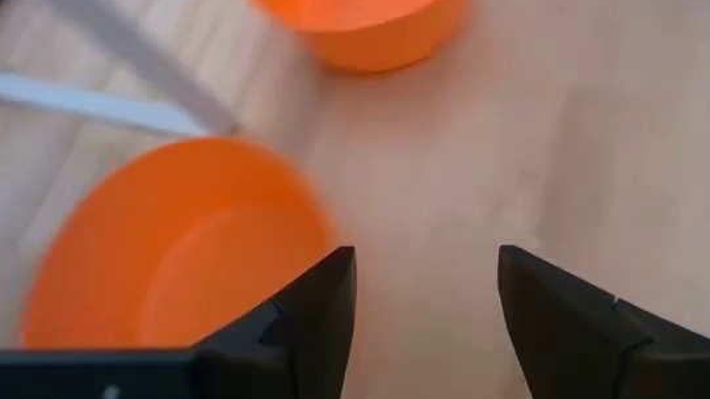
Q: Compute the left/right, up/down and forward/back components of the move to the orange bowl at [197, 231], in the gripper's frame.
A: 4.0 inches to the left, then 1.1 inches down, then 3.3 inches forward
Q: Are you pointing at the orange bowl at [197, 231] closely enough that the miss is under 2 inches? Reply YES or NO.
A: NO
